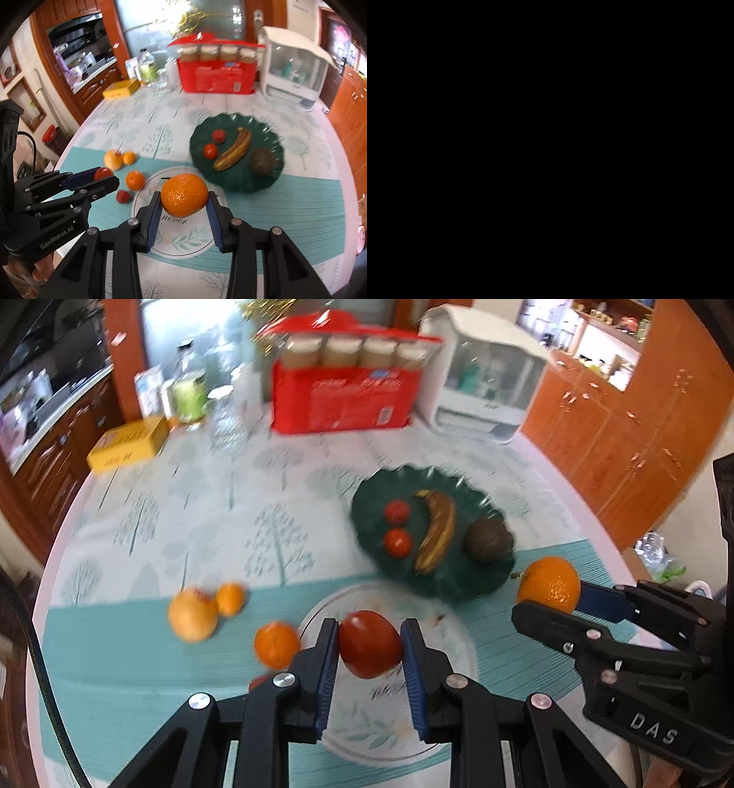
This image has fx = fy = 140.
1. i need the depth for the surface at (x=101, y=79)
around 126.7 cm
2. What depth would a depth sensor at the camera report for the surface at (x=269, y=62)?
around 32.6 cm
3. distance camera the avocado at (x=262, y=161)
around 24.9 cm
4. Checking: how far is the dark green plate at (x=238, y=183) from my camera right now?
around 27.8 cm
